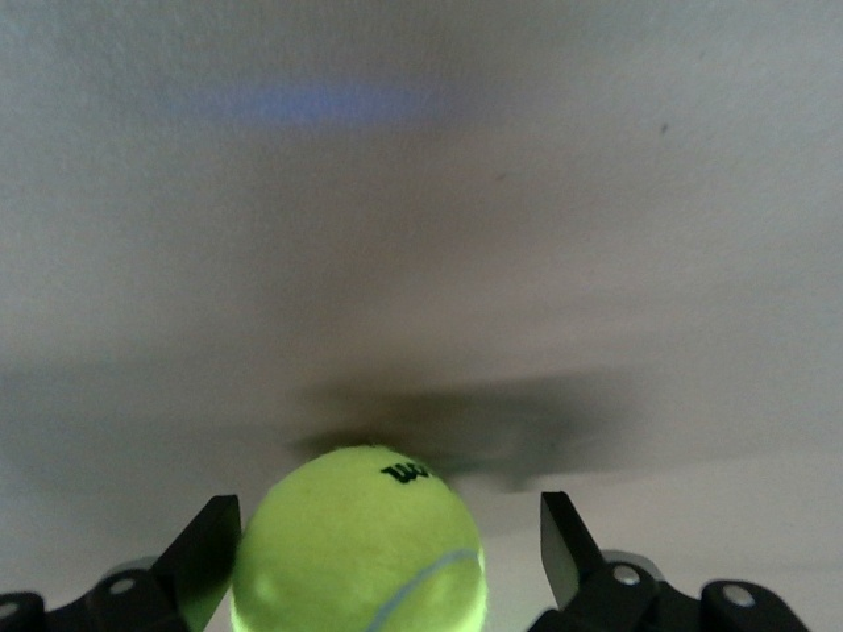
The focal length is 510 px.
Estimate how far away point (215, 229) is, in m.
0.111
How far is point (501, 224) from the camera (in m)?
0.109
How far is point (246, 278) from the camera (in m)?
0.119
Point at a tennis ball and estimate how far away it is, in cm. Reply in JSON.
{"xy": [361, 543], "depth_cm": 11.3}
